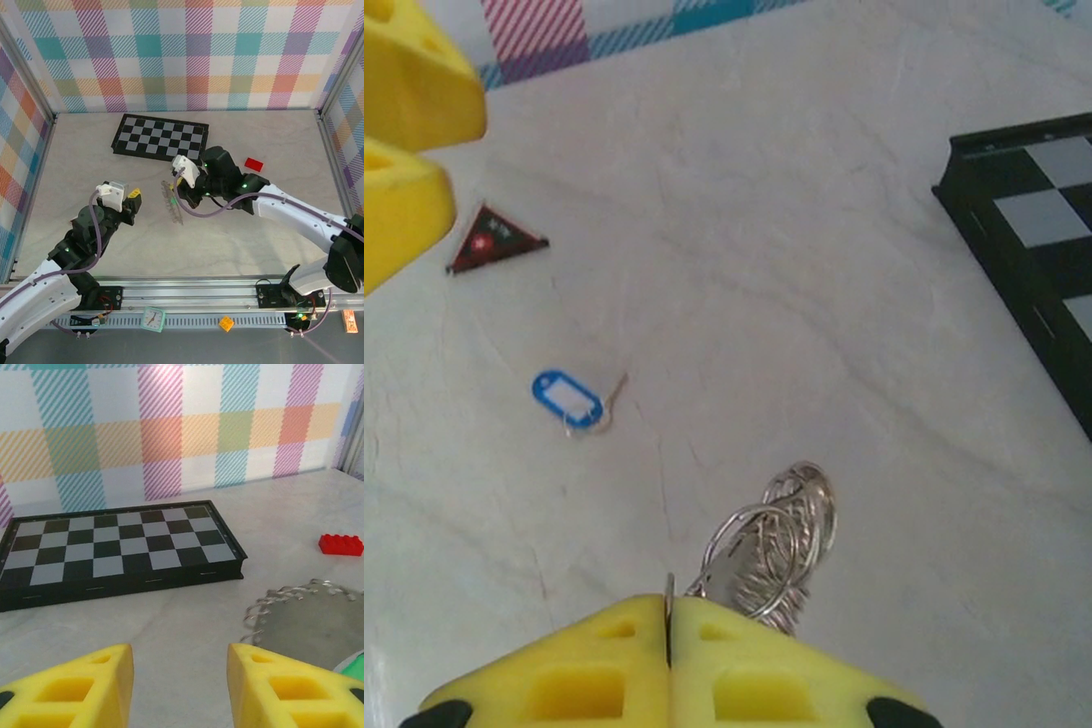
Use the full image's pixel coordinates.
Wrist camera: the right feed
(1) Between the red-and-black triangle at pixel [491, 243] and the blue key at pixel [567, 395], which is further from where the shot was taken?
Solution: My answer is the red-and-black triangle.
(2) For my lab report, what is the width of the blue key at pixel [567, 395], in centimeters?
Solution: I'd put it at 2.3 cm.
